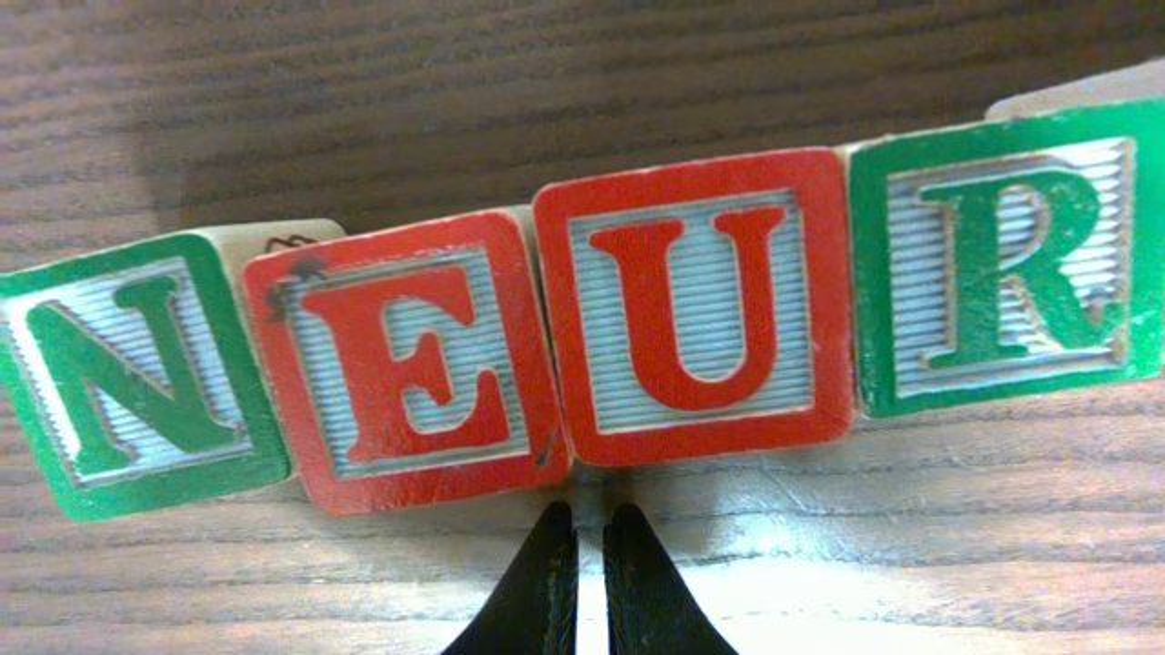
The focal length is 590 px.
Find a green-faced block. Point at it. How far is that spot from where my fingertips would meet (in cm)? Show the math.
Where the fingertips would meet: pixel (580, 537), depth ≈ 9.5 cm
Green-faced block: pixel (1009, 210), depth ≈ 5.6 cm
Ahead = object depth − fingertip depth = 5.6 − 9.5 = -3.9 cm
Right of the fingertips ≈ 4.1 cm
Down from the fingertips ≈ -4.5 cm
Distance = √(ahead² + right² + down²) = √((-3.9)² + 4.1² + (-4.5)²) = 7.2 cm
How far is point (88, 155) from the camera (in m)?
0.09
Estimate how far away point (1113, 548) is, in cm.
9.5
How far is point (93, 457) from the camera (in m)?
0.07
